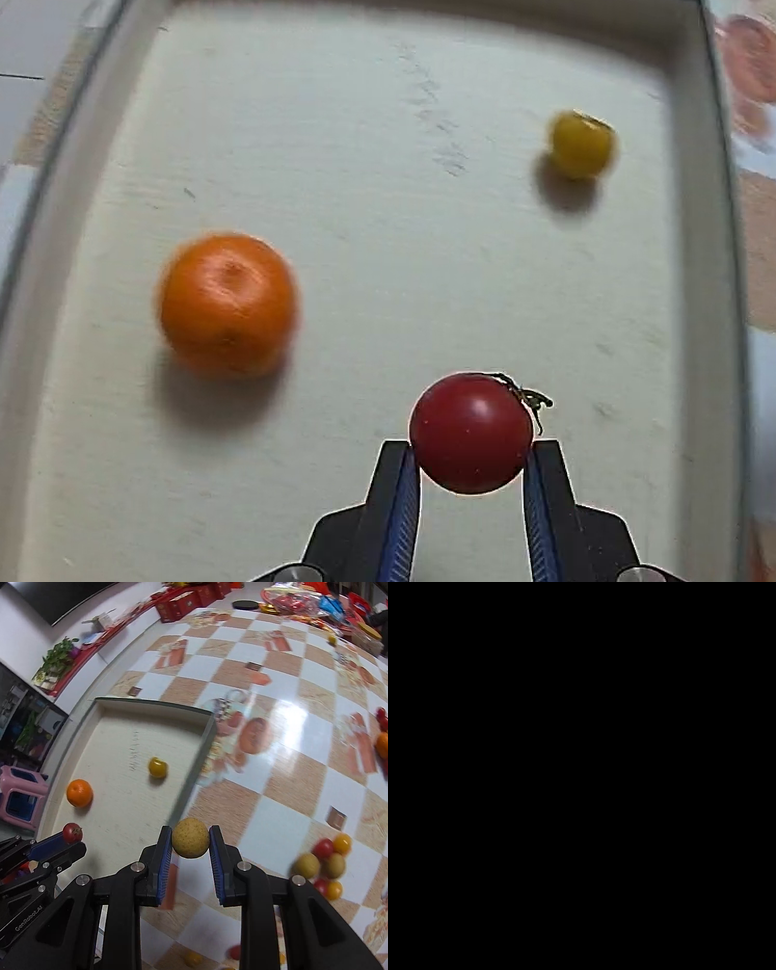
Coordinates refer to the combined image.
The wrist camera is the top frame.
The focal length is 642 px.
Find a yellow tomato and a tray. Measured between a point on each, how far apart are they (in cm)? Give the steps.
Yellow tomato: at (578, 142), depth ≈ 19.8 cm
Tray: at (719, 249), depth ≈ 19.0 cm
Difference across the image ≈ 5.6 cm
Depth difference = 19.8 - 19.0 = 0.8 cm
Distance = √(difference across the image² + depth difference²) = √(5.6² + 0.8²) = 5.7 cm
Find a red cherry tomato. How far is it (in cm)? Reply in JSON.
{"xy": [472, 435], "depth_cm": 11.1}
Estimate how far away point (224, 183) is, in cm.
19.4
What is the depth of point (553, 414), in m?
0.19
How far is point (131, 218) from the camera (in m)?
0.19
